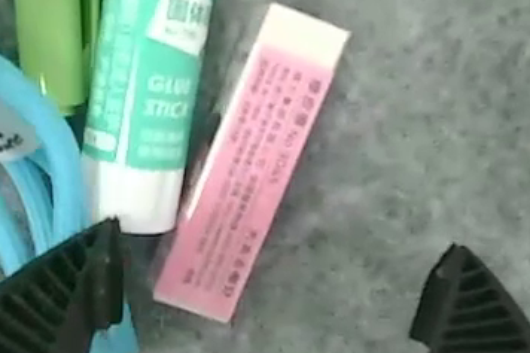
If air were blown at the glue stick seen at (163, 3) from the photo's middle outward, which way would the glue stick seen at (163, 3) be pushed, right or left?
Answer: left
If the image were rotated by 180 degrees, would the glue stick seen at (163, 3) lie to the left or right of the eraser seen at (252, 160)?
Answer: right
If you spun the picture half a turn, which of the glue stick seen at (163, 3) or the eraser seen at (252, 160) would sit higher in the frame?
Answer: the eraser
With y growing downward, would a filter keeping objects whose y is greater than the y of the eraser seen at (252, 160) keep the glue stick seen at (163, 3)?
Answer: no
